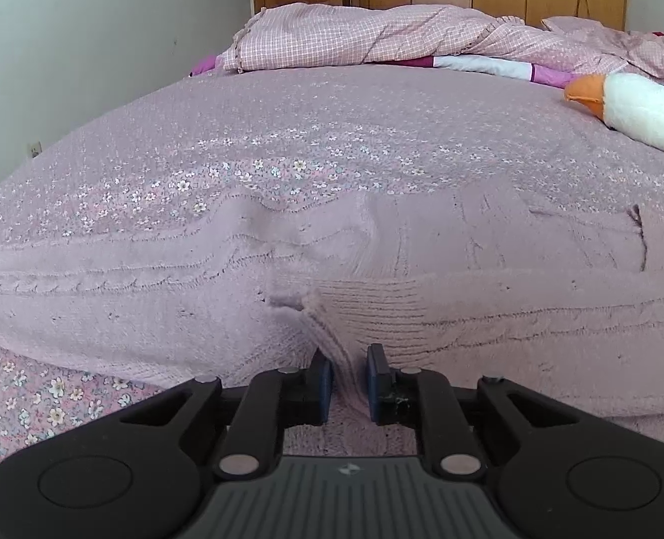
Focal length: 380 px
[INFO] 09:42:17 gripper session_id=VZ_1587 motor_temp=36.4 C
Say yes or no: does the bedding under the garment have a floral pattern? Yes, it has small flowers.
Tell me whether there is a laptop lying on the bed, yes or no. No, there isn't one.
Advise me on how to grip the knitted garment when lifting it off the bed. Pinch a thick fold of the fabric firmly and lift slowly so the knit doesn't snag or stretch.
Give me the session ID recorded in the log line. The session ID is VZ_1587.
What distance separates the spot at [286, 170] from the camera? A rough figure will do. ~34 cm
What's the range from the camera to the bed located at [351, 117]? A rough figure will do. ~49 cm
